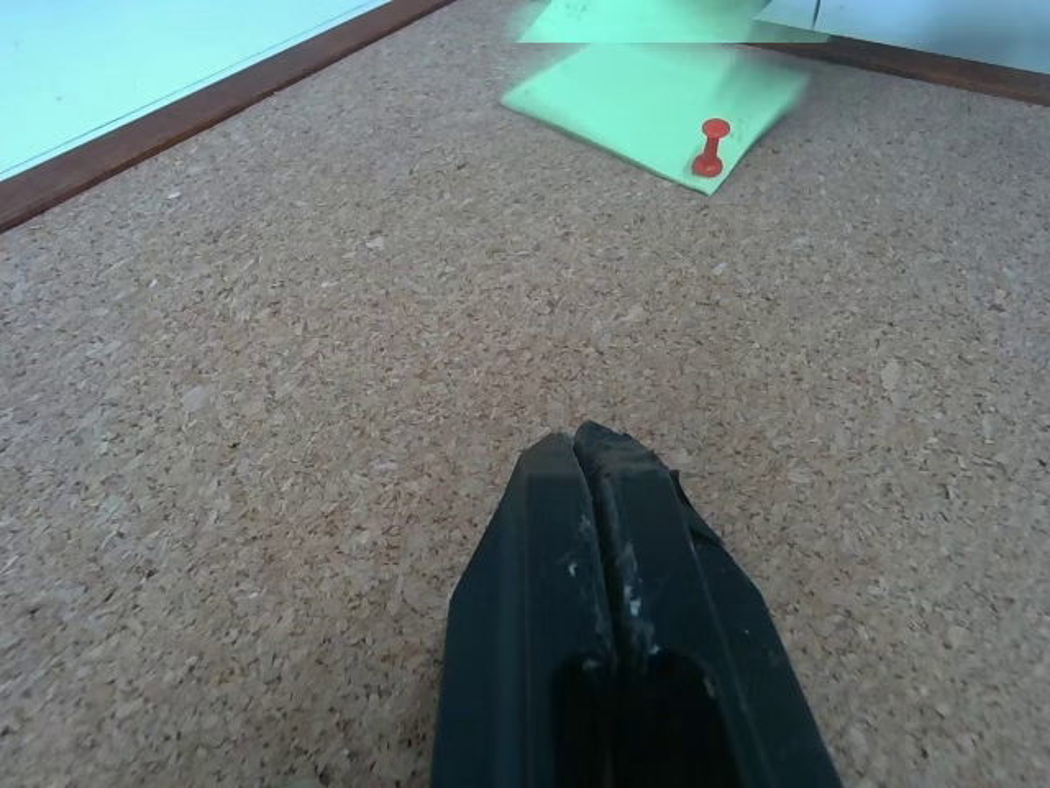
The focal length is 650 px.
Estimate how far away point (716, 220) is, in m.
0.15
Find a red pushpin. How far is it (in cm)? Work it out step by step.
Position in the image: (706, 164)
Edge pixels: (705, 177), (716, 119)
Size in the image = sqrt((716 - 705)^2 + (177 - 119)^2) = 59 px
True size: about 1.5 cm
Distance from the camera = focal length * true size / size in the image = 650 * 1.5 / 59 = 16.5 cm
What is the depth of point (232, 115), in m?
0.19
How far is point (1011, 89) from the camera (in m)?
0.20
